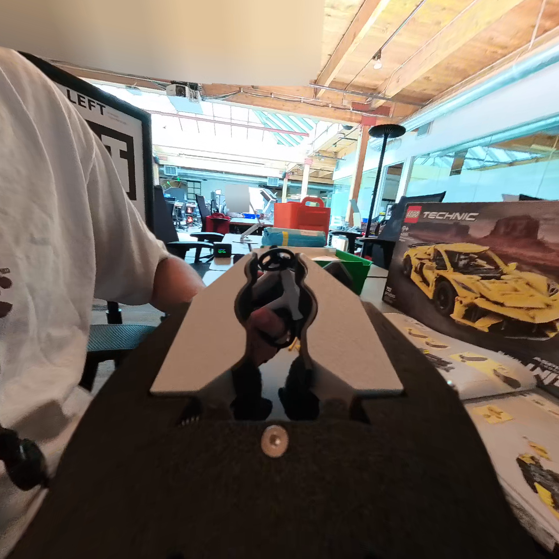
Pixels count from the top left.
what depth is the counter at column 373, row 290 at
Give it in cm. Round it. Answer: About 75 centimeters from the camera.
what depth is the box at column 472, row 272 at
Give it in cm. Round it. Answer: About 43 centimeters from the camera.
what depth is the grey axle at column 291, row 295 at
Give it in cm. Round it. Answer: About 17 centimeters from the camera.
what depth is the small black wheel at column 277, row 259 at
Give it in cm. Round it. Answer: About 14 centimeters from the camera.
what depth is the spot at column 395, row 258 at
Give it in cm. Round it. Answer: About 61 centimeters from the camera.
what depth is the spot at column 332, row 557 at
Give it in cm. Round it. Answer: About 4 centimeters from the camera.
